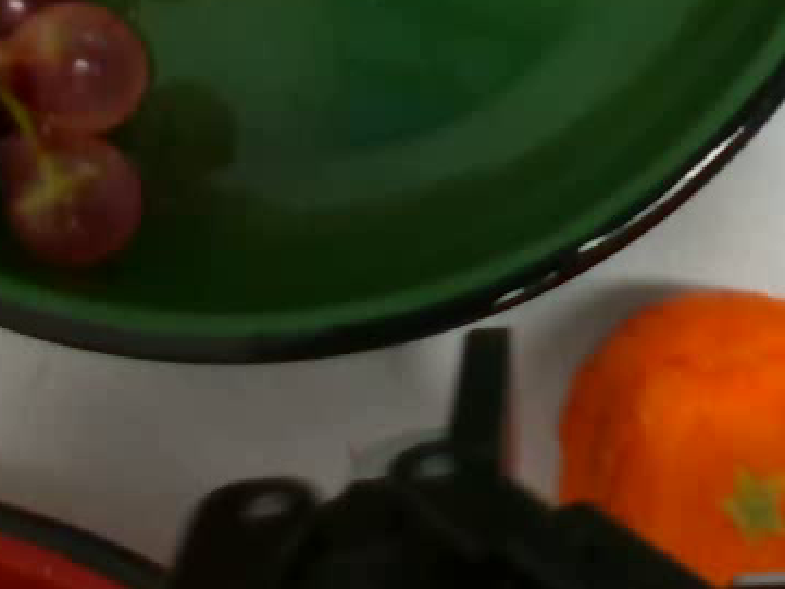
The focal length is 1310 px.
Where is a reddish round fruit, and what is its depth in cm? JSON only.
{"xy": [72, 192], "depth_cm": 20.4}
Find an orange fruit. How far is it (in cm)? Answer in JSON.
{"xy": [744, 427], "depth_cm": 20.2}
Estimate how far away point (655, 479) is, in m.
0.200
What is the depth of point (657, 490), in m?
0.199
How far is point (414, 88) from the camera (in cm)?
23.7
